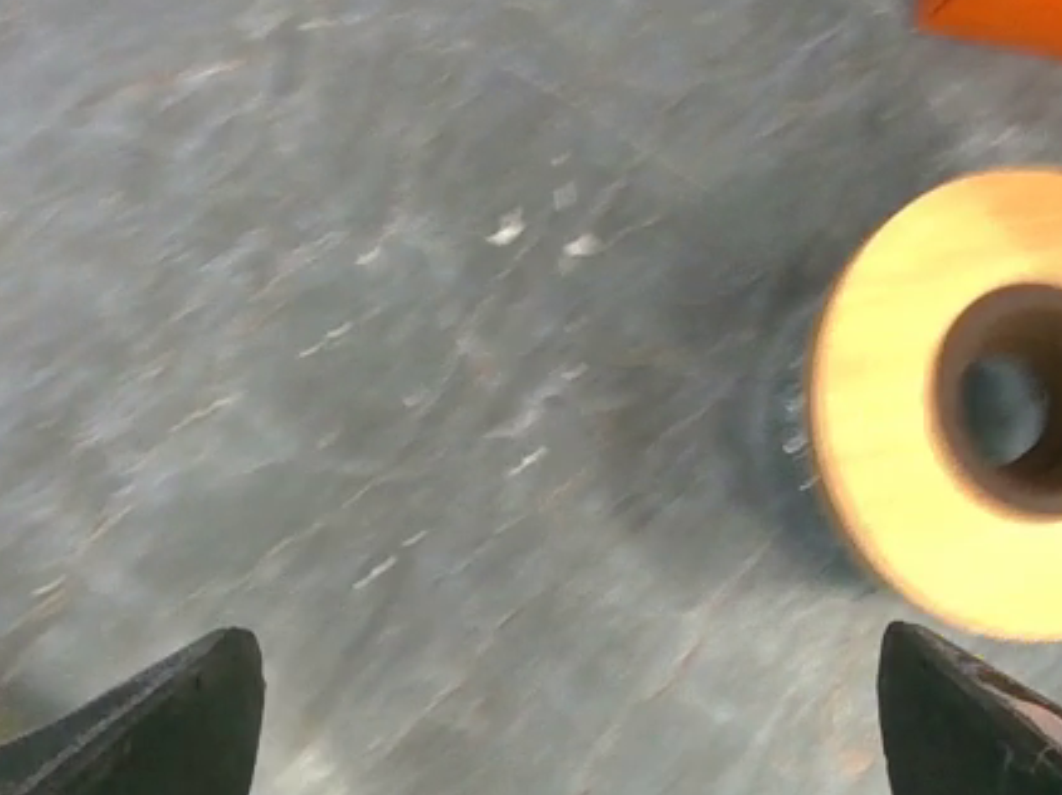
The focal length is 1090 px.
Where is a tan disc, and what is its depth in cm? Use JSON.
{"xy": [1025, 267], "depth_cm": 27.4}
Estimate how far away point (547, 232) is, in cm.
36.4
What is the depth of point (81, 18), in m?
0.342
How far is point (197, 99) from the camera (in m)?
0.347
